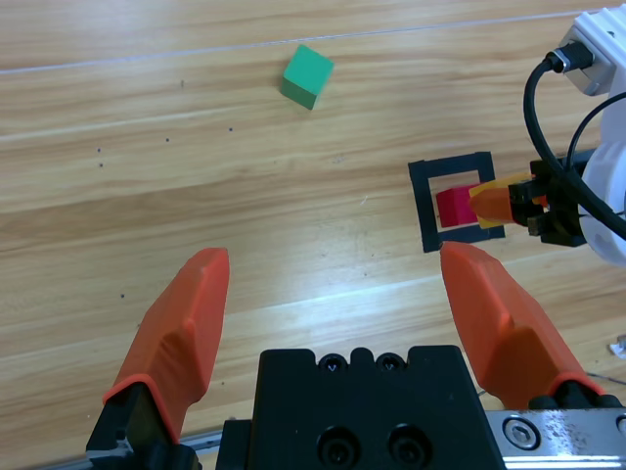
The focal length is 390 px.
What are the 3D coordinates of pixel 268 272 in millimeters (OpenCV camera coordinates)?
(-46, 37, 412)

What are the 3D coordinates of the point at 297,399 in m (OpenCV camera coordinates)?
(-0.003, 0.030, 0.071)

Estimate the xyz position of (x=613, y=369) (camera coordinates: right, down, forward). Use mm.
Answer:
(361, 158, 456)

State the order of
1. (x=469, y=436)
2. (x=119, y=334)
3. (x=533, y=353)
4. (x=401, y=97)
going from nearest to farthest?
(x=469, y=436), (x=533, y=353), (x=119, y=334), (x=401, y=97)

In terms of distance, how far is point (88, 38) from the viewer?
0.40 meters

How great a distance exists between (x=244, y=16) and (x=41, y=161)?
263 mm

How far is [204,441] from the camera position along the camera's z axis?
387 millimetres

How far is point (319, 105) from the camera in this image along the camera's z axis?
0.43m

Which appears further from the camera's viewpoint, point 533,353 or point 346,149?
point 346,149

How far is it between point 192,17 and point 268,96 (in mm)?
119

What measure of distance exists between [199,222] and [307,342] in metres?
0.17

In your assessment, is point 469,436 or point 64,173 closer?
point 469,436

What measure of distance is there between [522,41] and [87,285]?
565 mm

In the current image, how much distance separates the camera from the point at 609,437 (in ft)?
0.22

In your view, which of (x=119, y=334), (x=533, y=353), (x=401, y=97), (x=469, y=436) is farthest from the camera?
(x=401, y=97)

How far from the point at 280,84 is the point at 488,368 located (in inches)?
15.23

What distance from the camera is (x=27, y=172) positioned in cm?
38.6

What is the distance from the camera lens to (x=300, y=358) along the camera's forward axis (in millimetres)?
80

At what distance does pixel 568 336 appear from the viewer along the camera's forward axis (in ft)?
1.48

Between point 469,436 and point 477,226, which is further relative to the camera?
point 477,226

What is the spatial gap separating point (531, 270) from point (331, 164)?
10.48 inches

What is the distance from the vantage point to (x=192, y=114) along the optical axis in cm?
40.9

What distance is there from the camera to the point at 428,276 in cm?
43.4
